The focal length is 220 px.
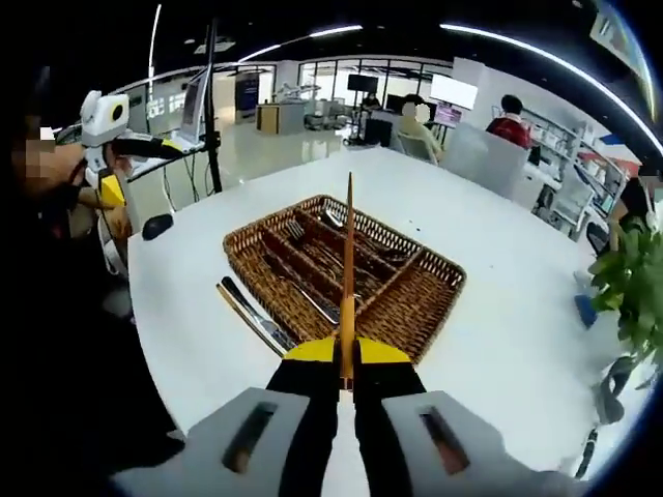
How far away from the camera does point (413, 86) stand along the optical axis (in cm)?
449.7

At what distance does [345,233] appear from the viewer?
45.3 cm

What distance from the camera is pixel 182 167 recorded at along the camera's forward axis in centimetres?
297.4

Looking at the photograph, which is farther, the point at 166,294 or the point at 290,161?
the point at 290,161

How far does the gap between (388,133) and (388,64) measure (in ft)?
8.401

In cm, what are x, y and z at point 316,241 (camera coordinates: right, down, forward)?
(-5.4, -0.1, 42.7)

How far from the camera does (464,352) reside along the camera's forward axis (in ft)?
0.865

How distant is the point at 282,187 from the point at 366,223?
1.045 feet

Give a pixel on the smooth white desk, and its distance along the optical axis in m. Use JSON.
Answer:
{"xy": [497, 342], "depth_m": 0.272}

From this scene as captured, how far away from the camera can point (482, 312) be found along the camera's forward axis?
323 mm

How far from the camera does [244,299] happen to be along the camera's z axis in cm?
31.1

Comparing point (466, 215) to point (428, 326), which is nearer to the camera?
point (428, 326)

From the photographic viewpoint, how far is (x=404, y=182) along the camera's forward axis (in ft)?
2.425

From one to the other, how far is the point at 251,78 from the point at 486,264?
709.1cm

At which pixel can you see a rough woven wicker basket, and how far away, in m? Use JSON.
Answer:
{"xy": [414, 300], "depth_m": 0.333}

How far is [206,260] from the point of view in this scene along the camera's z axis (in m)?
0.365

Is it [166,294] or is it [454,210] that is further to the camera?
[454,210]

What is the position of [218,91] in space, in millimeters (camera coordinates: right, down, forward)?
(-3574, -4284, 4345)

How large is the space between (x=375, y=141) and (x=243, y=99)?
4.102 metres

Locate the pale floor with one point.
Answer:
[223,145]
